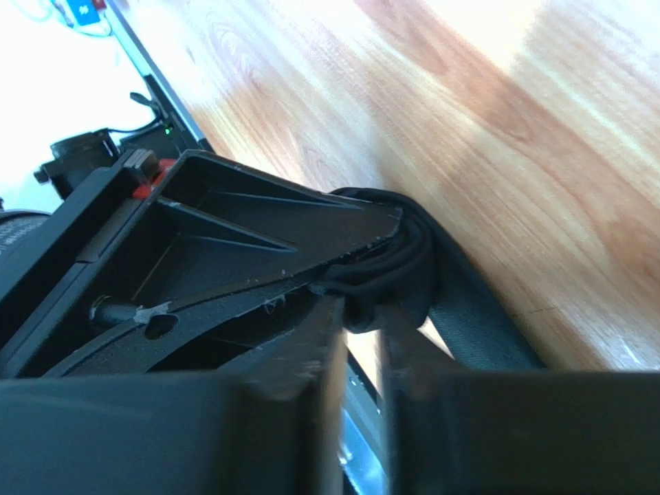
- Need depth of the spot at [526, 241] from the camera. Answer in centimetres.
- 10.6 centimetres
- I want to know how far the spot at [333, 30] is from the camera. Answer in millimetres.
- 140 millimetres
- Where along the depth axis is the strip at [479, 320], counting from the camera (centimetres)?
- 13.6 centimetres
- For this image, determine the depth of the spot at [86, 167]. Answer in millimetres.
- 459 millimetres
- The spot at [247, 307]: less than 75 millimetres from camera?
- no
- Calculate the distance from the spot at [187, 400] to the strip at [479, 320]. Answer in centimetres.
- 11.7 centimetres
